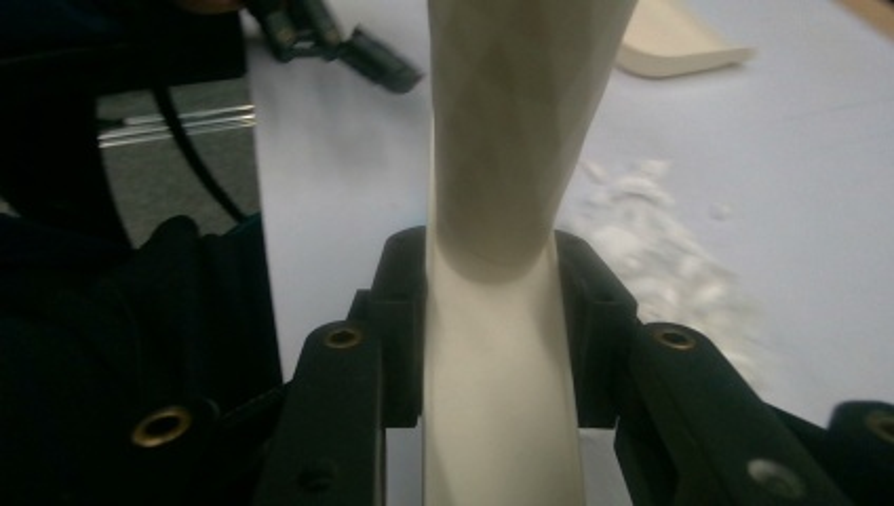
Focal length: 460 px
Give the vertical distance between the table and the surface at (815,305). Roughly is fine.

Its height is 0 centimeters.

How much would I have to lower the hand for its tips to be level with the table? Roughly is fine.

I'd estimate 10 centimeters.

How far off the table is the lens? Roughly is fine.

The camera is at 19 centimeters.

